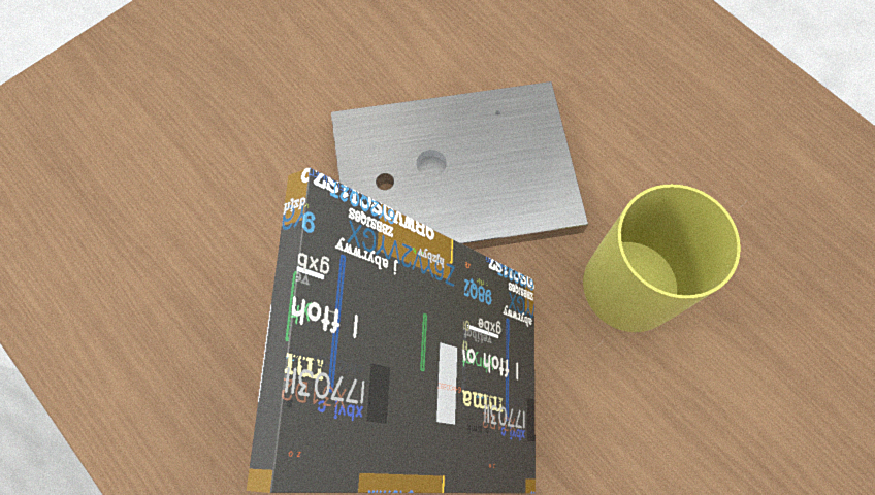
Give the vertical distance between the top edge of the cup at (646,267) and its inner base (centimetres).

about 10.1 cm

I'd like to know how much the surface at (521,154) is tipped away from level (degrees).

about 0°

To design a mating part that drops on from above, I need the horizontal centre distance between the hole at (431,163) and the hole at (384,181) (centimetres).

about 3.9 cm

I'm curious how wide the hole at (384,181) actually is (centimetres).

about 1.5 cm

